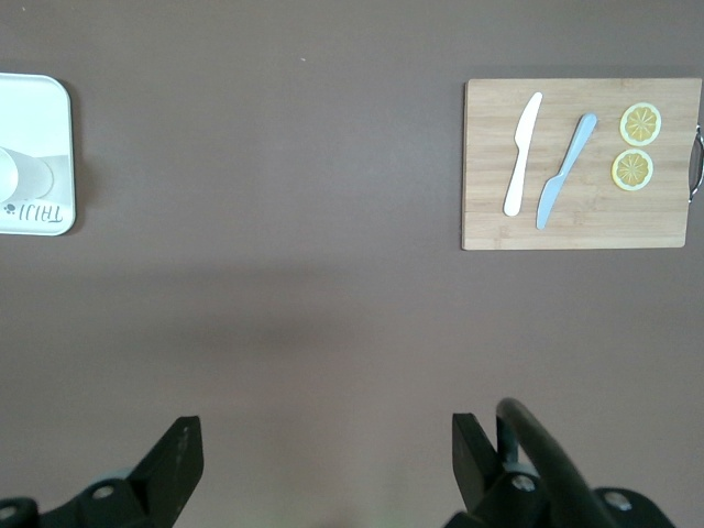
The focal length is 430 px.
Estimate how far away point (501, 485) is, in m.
0.104
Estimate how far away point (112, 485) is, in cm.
10.7
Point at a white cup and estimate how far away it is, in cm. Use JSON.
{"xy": [25, 175], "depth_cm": 55.4}
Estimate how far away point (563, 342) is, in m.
0.654
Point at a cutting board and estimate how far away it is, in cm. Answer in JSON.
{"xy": [595, 215], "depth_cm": 61.2}
